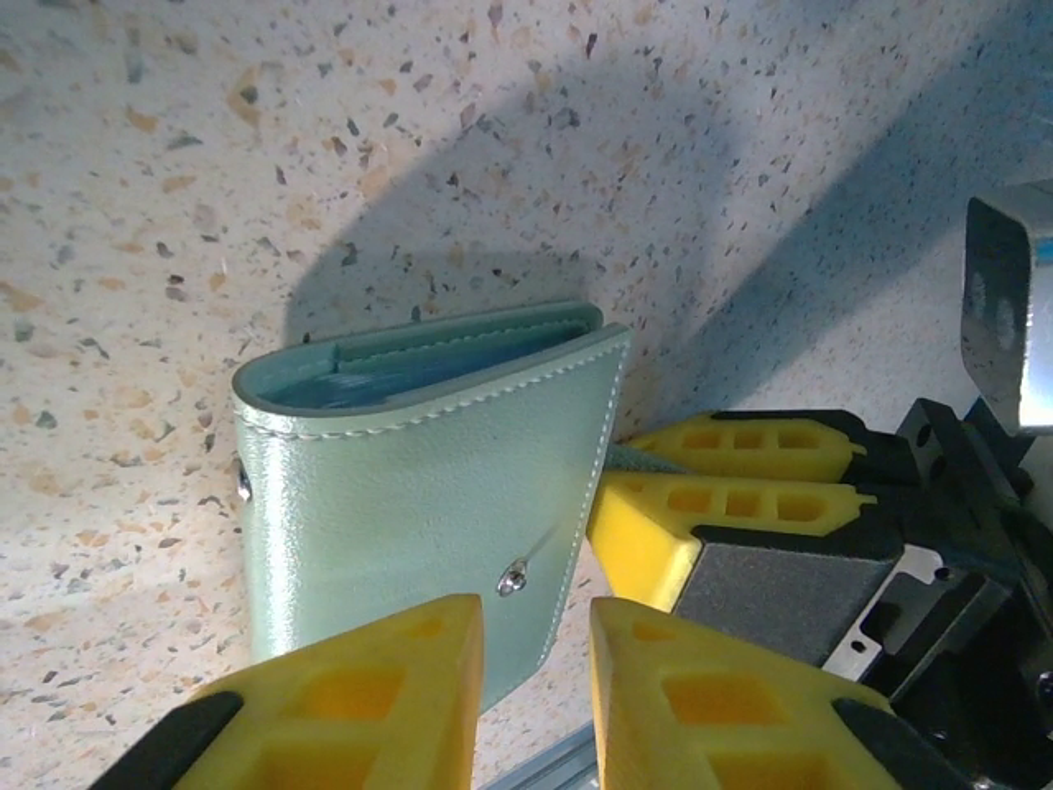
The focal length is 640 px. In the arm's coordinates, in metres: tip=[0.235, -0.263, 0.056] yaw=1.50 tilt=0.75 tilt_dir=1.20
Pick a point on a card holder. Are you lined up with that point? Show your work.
Card holder: pixel (420, 496)
Where the gripper would land if it went straight down: (434, 525)
Error right in the image ≈ -0.003 m
Error up in the image ≈ 0.009 m
Image right, in the arm's axes = (cos(yaw), sin(yaw)) = (cos(1.50), sin(1.50)) = (0.071, 0.997)
Image up, in the arm's axes = (-sin(yaw), cos(yaw)) = (-0.997, 0.071)
Move = error right × image right + error up × image up = -0.003 × (0.071, 0.997) + 0.009 × (-0.997, 0.071) = (-0.009, -0.002) m
New position = tip + move = (0.235, -0.263) + (-0.009, -0.002) = (0.226, -0.265) m
Distance to move = √((-0.009)² + (-0.002)²) = 0.009 m
Lined up (within 0.02 m)? 0.009 < 0.02, so yes
